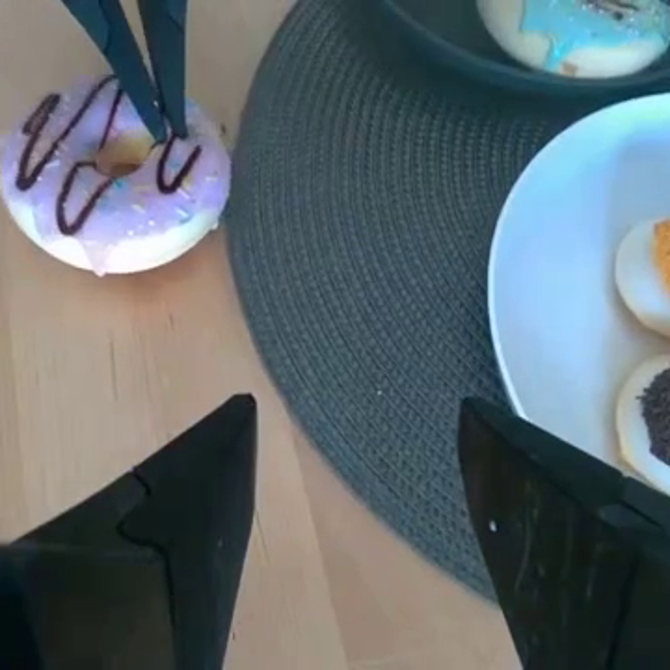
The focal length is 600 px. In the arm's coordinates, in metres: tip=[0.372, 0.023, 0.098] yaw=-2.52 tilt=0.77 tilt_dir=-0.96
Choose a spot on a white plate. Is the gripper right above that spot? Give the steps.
White plate: pixel (587, 187)
Where the gripper would land: (336, 510)
Error right in the image ≈ 0.104 m
Error up in the image ≈ 0.128 m
Image right, in the arm's axes = (cos(yaw), sin(yaw)) = (cos(-2.52), sin(-2.52)) = (-0.813, -0.582)
Image up, in the arm's axes = (-sin(yaw), cos(yaw)) = (0.582, -0.813)
Move = error right · image right + error up · image up = 0.104 · (-0.813, -0.582) + 0.128 · (0.582, -0.813) = (-0.010, -0.165) m
Goal = tip + move = (0.372, 0.023) + (-0.010, -0.165) = (0.362, -0.142) m
Length of the move = √((-0.010)² + (-0.165)²) = 0.165 m
Lined up (within 0.02 m)? 0.165 ≥ 0.02, so no
